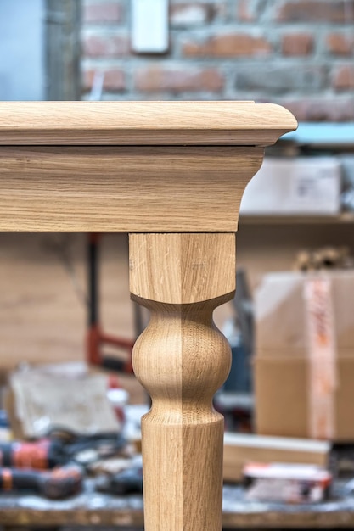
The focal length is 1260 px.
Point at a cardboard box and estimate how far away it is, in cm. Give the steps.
Pixel: (269, 452)
Opposite edges: (224, 455), (329, 449)
Size in pixels = sqrt((329 - 224)^2 + (455 - 449)^2) = 105 px
Actual size: about 23.9 cm
Depth = focal length * actual size / size in pixels = 1260 * 23.9 / 105 = 286.8 cm
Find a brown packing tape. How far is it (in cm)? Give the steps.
Pixel: (320, 354)
Opposite edges: (318, 275), (323, 438)
Size in pixels = sqrt((323 - 318)^2 + (438 - 275)^2) = 163 px
Actual size: about 38.6 cm
Depth = focal length * actual size / size in pixels = 1260 * 38.6 / 163 = 298.4 cm
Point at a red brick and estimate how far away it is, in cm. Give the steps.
Pixel: (228, 47)
Opposite edges: (182, 48), (270, 44)
Size in pixels = sqrt((270 - 182)^2 + (48 - 44)^2) = 88 px
Actual size: about 24.7 cm
Depth = focal length * actual size / size in pixels = 1260 * 24.7 / 88 = 353.7 cm
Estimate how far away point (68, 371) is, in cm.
339.6
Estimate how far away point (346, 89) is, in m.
3.589
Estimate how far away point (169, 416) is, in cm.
168.2
